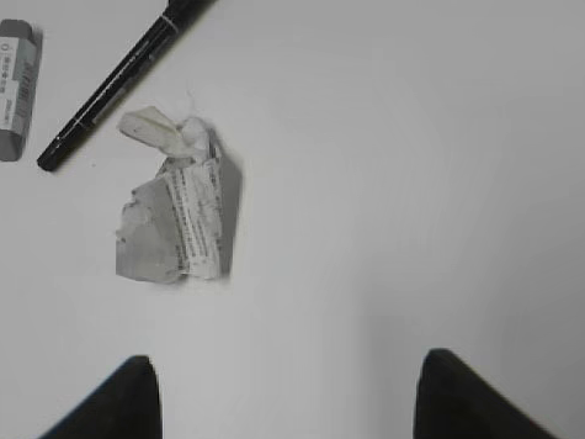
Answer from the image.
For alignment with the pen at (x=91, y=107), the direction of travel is left.
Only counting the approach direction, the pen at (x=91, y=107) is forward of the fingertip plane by 18 cm.
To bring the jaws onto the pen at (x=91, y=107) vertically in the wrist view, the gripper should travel 3 cm up.
